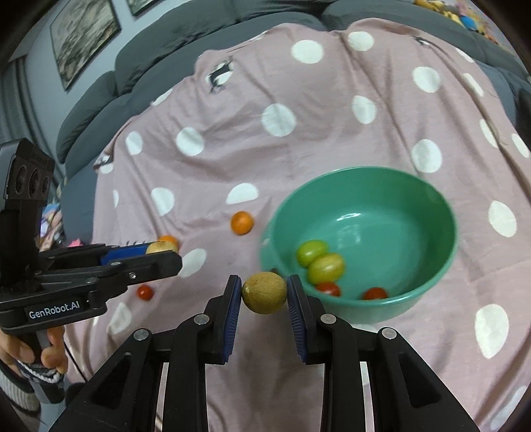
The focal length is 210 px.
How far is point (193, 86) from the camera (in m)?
0.37
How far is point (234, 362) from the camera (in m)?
0.17
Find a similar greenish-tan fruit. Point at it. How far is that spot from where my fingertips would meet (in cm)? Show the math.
Where the fingertips would meet: pixel (266, 284), depth ≈ 12.9 cm
Similar greenish-tan fruit: pixel (265, 293), depth ≈ 10.6 cm
Ahead = object depth - fingertip depth = 10.6 - 12.9 = -2.3 cm
Right of the fingertips ≈ -0.1 cm
Down from the fingertips ≈ -0.1 cm
Distance = √(ahead² + right² + down²) = √((-2.3)² + (-0.1)² + (-0.1)²) = 2.3 cm
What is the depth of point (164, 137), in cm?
40.9
